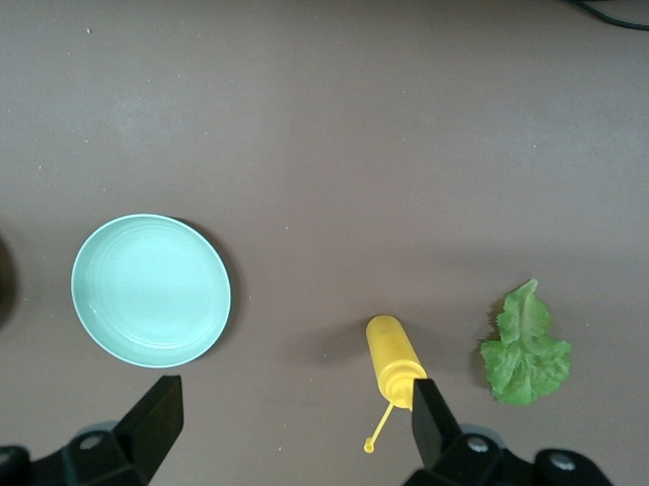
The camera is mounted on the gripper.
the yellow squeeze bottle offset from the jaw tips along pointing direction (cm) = 20.5
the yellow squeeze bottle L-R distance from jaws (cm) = right: 8.1
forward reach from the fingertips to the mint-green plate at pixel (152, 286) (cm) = 33.9
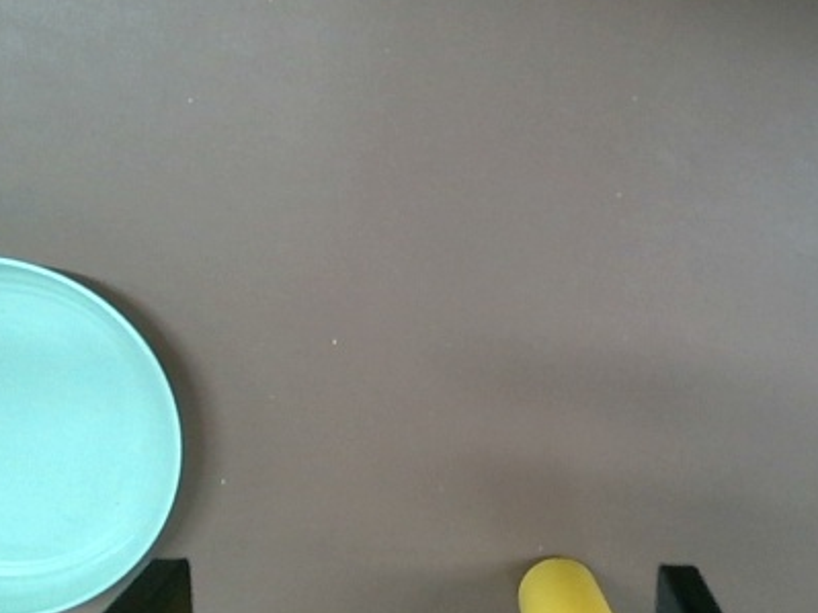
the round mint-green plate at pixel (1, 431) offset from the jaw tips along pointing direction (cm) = 26.6
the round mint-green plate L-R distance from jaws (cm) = left: 25.0
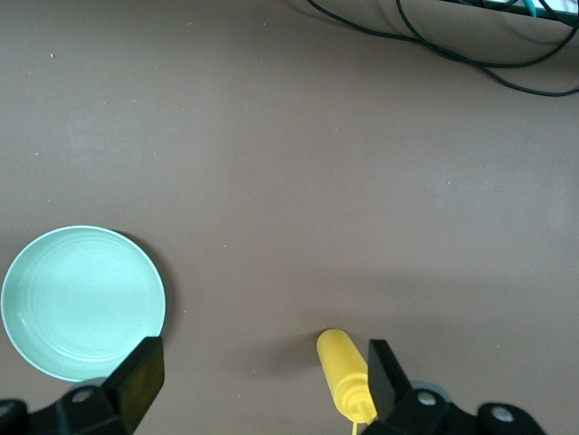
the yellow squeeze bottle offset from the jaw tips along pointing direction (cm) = 19.5
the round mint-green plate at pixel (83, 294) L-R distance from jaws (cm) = left: 25.8
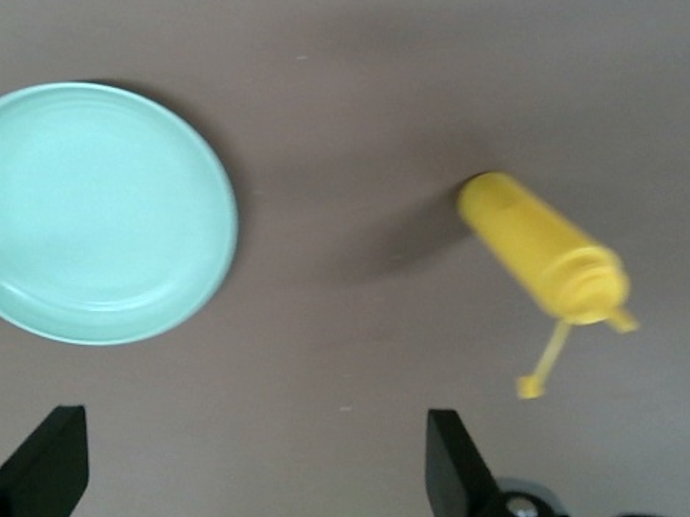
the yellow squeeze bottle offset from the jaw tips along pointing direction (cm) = 16.8
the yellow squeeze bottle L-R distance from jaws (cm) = right: 16.4
